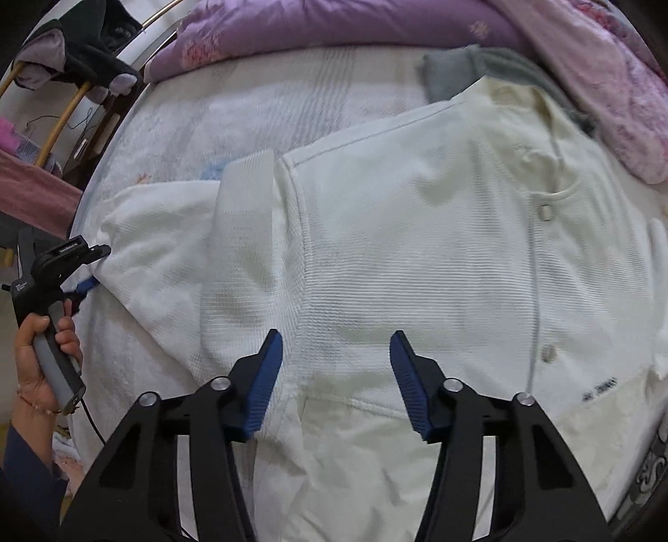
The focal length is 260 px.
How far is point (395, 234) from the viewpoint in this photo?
0.20 m

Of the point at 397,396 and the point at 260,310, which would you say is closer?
the point at 397,396

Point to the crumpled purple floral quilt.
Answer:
[334,29]

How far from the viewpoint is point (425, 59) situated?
244 mm

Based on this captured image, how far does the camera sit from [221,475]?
0.04m

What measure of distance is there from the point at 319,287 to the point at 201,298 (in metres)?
0.11

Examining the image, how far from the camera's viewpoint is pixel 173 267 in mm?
223

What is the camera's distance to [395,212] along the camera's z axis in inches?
7.96

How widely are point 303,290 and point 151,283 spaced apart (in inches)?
6.77

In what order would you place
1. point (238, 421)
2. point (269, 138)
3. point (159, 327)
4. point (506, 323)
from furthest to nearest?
point (269, 138) → point (159, 327) → point (506, 323) → point (238, 421)

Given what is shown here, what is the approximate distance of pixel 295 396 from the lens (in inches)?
7.10

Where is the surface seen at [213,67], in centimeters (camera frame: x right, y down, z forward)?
(-21.8, -36.2, 31.2)

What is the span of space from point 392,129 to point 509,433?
256 millimetres

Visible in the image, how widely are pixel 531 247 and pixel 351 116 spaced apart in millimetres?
218

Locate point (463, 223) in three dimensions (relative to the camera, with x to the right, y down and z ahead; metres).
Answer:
(0.105, -0.039, 0.192)

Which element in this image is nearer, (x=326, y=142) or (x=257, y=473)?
(x=257, y=473)

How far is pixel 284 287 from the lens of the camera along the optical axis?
0.661 ft

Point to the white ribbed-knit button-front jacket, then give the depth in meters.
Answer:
(439,259), 0.190 meters

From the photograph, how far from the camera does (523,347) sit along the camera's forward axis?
163 mm
